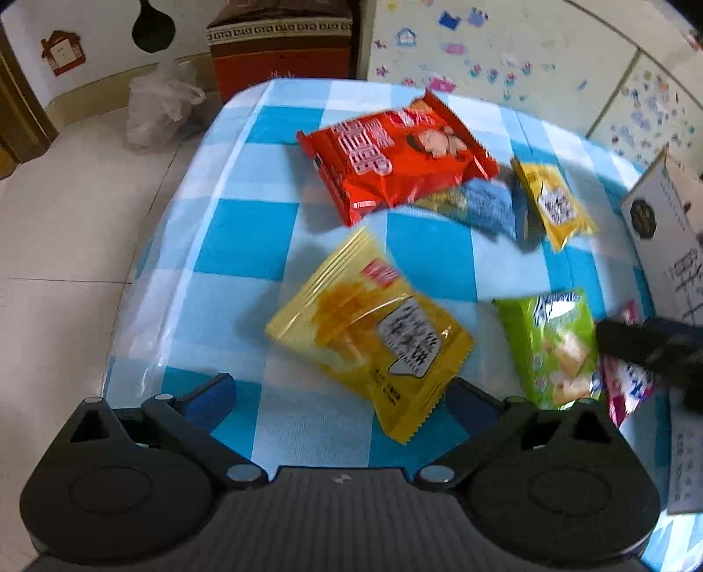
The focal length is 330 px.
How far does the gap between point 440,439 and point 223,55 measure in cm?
51.5

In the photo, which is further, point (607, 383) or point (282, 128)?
point (282, 128)

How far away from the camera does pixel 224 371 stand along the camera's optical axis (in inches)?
5.92

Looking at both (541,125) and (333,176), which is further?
(541,125)

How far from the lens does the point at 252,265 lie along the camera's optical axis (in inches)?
6.85

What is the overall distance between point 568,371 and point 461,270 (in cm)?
8.4

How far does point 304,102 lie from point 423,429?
10.06 inches

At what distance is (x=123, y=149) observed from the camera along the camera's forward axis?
586mm

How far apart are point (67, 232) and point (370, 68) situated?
66.6 centimetres

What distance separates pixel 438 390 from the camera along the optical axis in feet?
0.420

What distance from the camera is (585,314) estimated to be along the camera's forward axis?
14.9 centimetres

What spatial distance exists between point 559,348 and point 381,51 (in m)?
0.269

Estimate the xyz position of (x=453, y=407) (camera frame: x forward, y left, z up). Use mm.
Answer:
(125, -46, -43)

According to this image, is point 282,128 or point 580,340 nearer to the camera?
point 580,340

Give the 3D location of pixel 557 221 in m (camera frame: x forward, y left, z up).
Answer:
(0.176, -0.142, 0.053)

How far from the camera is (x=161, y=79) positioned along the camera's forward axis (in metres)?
0.431

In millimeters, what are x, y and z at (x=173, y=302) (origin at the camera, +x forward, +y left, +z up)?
(163, 93, 0)

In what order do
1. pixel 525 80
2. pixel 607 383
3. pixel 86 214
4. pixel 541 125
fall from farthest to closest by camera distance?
pixel 86 214 > pixel 541 125 > pixel 525 80 > pixel 607 383

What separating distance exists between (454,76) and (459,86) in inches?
0.47

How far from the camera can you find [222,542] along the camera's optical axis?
4.0cm

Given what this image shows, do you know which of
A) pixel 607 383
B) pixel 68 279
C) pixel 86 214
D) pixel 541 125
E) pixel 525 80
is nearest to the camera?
pixel 607 383

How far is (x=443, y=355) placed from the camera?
12.9cm

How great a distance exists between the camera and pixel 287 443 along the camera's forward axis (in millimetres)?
138
